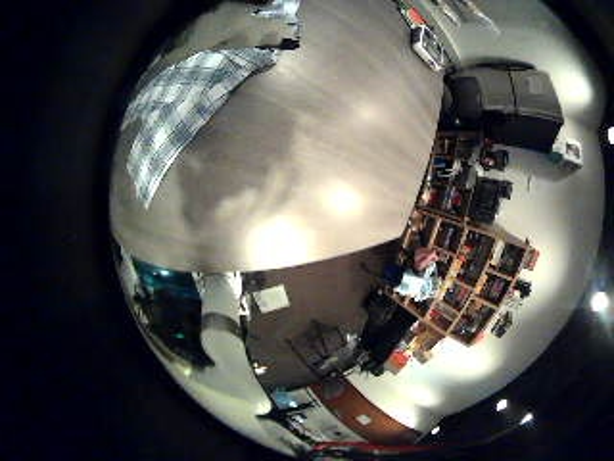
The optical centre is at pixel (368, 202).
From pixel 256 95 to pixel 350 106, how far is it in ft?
0.61

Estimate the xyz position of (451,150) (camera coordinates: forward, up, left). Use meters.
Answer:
(1.912, 0.786, -1.257)

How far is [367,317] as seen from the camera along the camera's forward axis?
2.05m

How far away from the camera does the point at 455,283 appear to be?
1.57 m

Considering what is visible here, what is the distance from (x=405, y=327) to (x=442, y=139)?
3.04 meters

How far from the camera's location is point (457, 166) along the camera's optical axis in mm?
1697

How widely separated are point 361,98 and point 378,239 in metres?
0.39

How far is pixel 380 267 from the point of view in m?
1.88

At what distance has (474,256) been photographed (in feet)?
4.97

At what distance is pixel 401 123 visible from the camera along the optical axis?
38.7 cm

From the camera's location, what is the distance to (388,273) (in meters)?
1.85

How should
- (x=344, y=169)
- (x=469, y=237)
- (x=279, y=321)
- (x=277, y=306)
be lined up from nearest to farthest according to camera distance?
(x=344, y=169) → (x=277, y=306) → (x=279, y=321) → (x=469, y=237)

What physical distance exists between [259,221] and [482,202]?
2.06 m

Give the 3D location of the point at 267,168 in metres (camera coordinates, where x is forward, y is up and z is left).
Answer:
(0.207, 0.058, 0.169)

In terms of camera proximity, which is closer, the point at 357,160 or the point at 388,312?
the point at 357,160

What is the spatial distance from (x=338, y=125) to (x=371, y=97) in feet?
0.40

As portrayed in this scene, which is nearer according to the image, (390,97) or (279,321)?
(390,97)

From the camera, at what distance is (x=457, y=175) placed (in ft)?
6.15

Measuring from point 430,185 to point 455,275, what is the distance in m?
1.29

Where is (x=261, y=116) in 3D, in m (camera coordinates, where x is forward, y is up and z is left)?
(0.176, 0.140, 0.172)

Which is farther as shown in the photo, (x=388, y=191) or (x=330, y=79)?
(x=388, y=191)

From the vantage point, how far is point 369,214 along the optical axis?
1.279 feet

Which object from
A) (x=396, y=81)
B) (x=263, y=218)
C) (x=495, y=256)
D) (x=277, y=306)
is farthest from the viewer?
(x=495, y=256)
